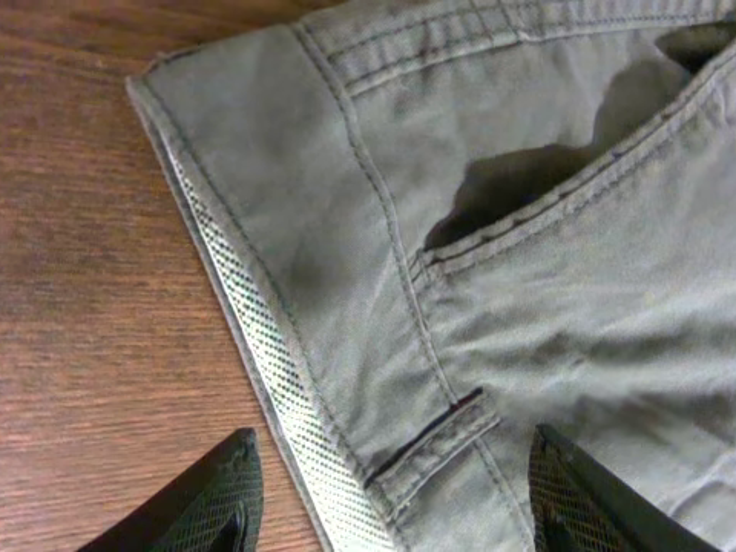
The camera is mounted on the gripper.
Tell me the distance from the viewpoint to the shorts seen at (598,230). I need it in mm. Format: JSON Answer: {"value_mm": 145}
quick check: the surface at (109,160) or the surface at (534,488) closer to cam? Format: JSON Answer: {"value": "surface at (534,488)"}
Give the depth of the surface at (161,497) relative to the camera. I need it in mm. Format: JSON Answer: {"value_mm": 69}
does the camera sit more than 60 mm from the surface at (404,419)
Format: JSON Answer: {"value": true}
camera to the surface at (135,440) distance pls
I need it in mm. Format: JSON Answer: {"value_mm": 129}
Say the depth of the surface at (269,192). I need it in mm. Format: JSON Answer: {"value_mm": 119}
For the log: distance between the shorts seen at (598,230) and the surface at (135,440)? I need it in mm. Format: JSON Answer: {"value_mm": 140}
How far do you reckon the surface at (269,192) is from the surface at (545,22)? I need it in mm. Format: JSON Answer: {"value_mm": 92}
